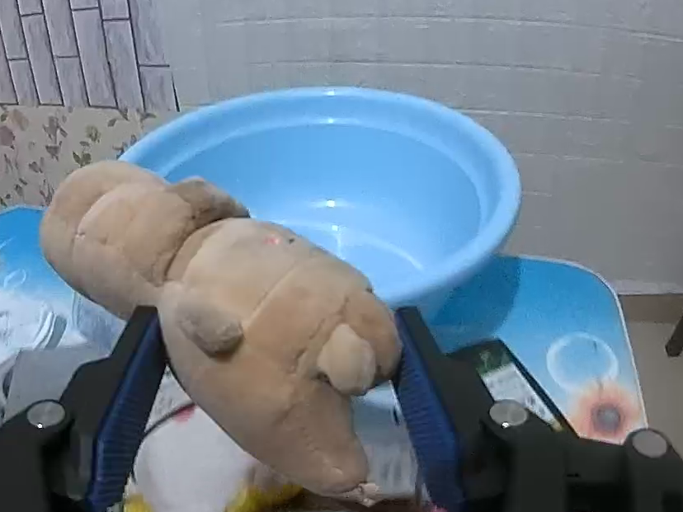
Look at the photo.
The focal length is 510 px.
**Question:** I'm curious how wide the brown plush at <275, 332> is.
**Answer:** About 4.1cm across.

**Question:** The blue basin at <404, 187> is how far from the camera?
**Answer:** The blue basin at <404, 187> sits about 37.3cm away.

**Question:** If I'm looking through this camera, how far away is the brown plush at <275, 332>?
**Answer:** About 9.5cm from the camera.

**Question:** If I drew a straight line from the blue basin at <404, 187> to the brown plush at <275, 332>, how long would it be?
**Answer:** Somewhere around 29.5cm.

